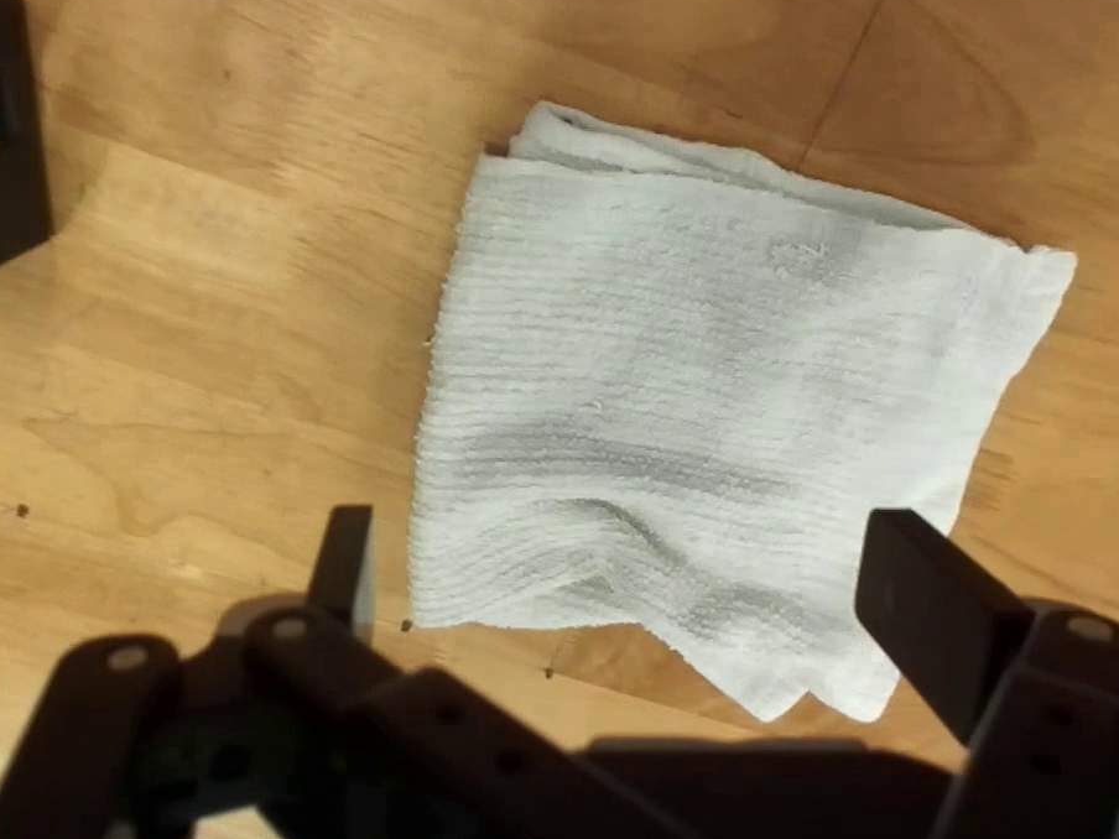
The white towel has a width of 213 mm.
